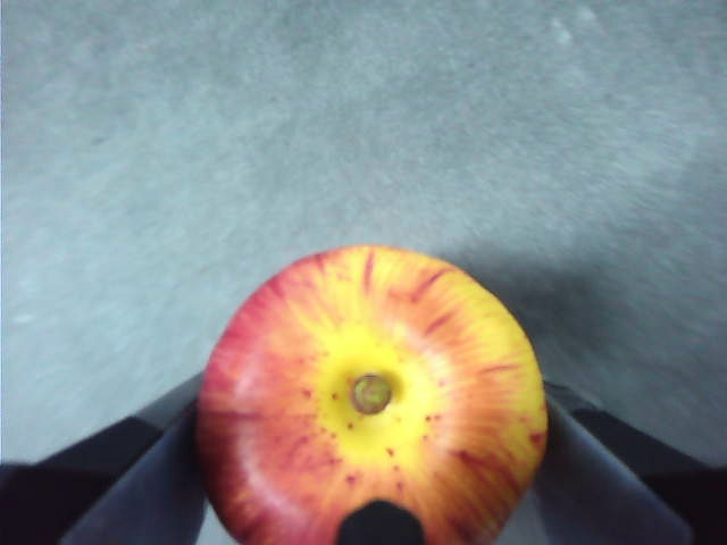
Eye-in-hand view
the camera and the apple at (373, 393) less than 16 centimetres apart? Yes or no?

yes

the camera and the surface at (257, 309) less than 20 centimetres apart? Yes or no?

yes

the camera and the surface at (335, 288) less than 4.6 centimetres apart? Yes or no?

no

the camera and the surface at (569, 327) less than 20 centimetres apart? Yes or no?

yes

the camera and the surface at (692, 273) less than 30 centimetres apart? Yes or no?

yes

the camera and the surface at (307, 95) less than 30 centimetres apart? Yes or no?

yes

